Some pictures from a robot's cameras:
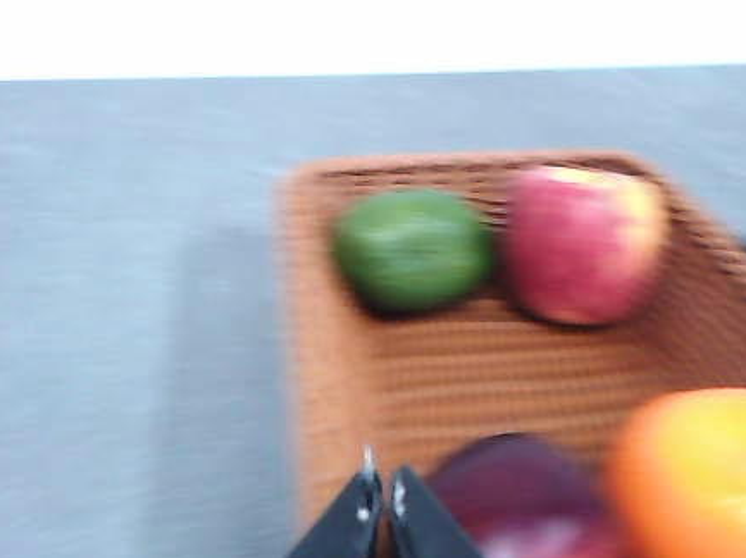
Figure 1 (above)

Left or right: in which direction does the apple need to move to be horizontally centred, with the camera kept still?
left
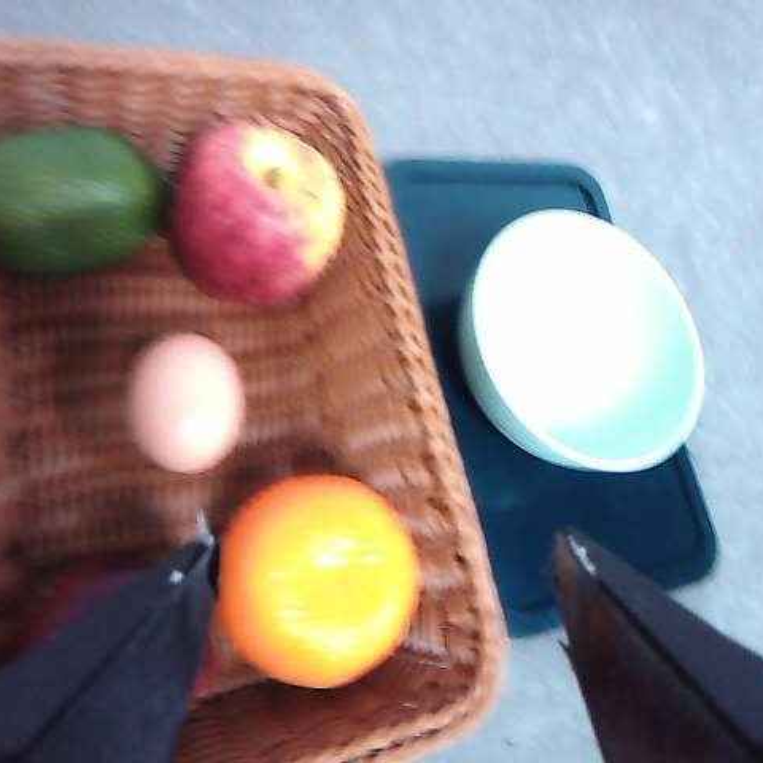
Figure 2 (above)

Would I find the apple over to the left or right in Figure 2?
left
